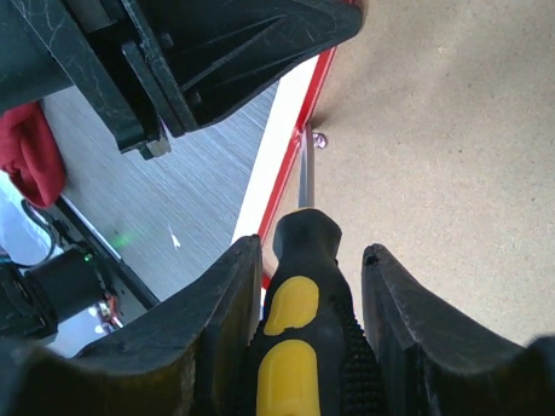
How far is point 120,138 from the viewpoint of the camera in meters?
0.18

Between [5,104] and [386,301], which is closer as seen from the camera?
[386,301]

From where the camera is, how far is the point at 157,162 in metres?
0.40

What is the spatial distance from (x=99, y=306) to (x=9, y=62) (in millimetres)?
465

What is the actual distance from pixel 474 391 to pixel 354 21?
191 millimetres

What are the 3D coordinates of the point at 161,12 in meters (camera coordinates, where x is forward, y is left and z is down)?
(0.164, 0.036, -0.061)

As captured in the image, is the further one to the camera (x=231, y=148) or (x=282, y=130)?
(x=231, y=148)

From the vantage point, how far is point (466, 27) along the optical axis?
0.18 m

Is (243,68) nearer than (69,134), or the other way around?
(243,68)

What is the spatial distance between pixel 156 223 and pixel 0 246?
0.52 meters

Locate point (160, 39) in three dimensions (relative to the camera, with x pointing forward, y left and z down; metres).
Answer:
(0.165, 0.036, -0.053)

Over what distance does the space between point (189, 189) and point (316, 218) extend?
0.25 meters

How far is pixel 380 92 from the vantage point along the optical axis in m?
0.22

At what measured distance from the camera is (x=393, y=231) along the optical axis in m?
0.24

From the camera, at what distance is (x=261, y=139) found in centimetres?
30.2

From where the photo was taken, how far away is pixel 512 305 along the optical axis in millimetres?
212

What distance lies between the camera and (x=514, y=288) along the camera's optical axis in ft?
0.68

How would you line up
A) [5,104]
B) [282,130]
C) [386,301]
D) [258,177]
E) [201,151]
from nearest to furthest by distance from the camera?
1. [386,301]
2. [5,104]
3. [282,130]
4. [258,177]
5. [201,151]

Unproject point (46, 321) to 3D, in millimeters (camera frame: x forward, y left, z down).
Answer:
(511, 214, 105)

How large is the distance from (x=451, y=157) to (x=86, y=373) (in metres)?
0.19

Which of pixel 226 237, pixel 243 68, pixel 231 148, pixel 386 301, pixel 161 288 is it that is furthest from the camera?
pixel 161 288

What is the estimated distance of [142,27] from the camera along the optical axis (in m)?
0.15

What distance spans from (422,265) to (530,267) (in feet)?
0.17
